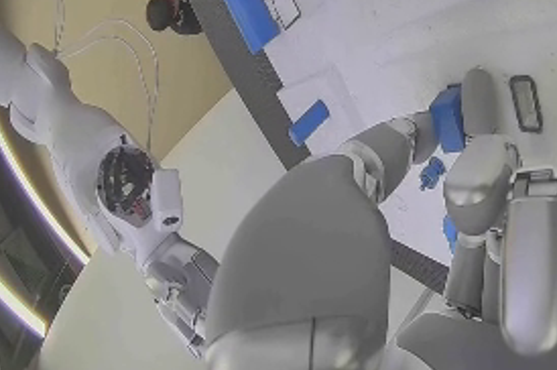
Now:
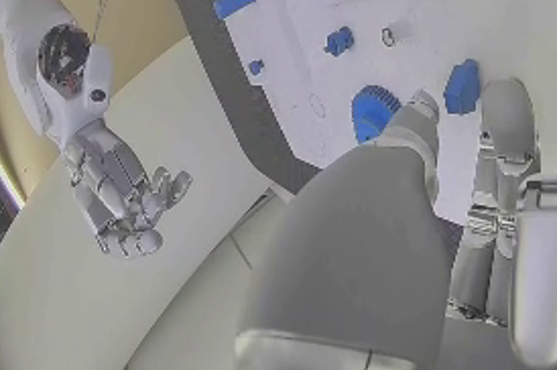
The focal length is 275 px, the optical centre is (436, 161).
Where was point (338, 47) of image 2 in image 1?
[432, 182]
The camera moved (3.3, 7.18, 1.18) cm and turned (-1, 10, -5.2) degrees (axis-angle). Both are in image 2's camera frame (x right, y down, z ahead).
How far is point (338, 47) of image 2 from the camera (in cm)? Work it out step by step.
Same point in image 1: (432, 182)
Lens distortion: too large to triangulate
Estimated depth ≈ 18.2 cm
